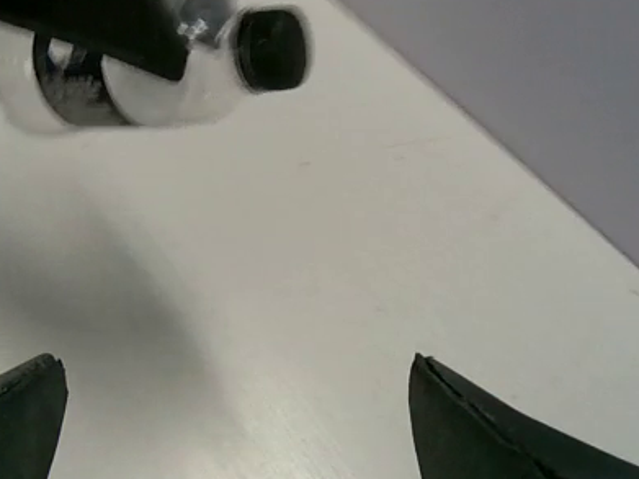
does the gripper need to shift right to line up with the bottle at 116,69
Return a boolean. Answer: false
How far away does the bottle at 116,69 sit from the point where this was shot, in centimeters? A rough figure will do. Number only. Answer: 25
